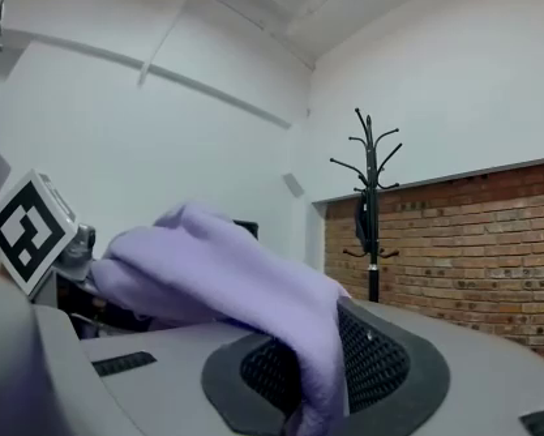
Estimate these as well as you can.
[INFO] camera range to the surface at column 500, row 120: 44 cm
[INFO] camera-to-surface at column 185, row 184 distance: 131 cm
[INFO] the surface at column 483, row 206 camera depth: 62 cm
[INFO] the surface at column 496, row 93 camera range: 43 cm
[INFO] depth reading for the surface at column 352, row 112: 128 cm
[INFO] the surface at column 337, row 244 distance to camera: 150 cm
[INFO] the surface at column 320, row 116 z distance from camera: 161 cm
